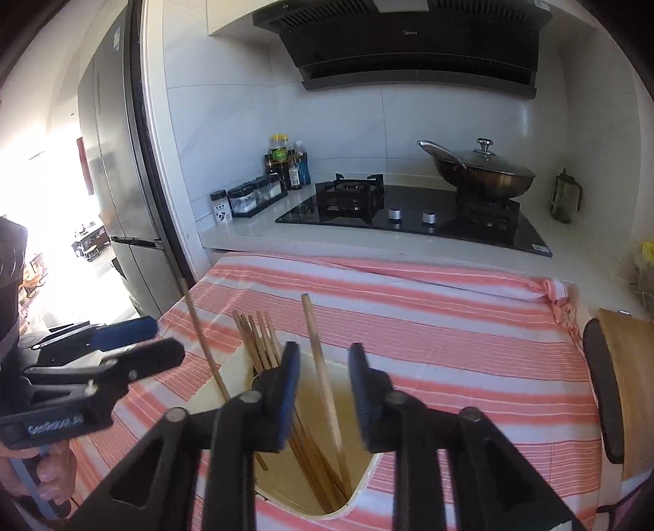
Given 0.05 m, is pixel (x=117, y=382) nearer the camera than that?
No
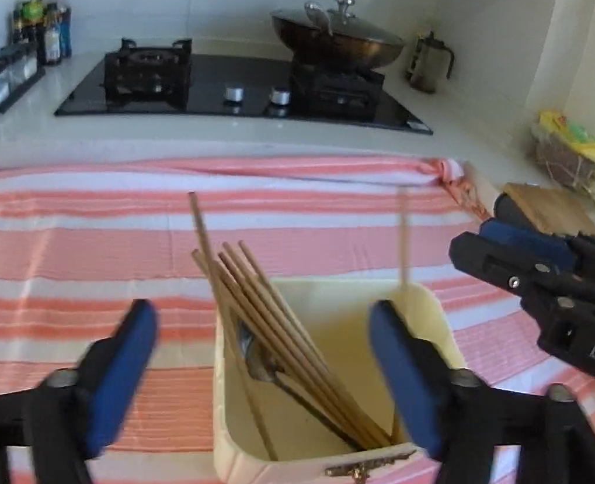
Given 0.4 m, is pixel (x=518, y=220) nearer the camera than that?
No
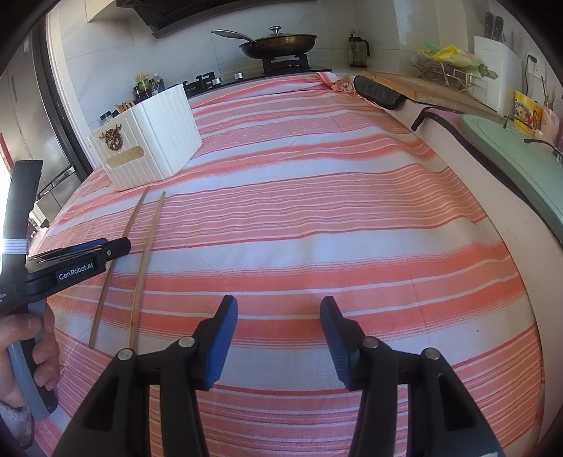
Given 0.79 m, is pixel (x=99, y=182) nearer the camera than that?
Yes
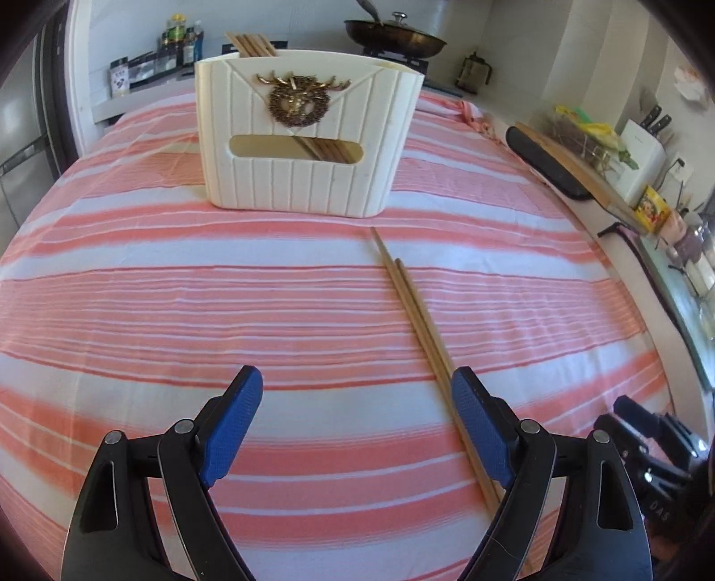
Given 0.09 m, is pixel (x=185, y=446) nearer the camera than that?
Yes
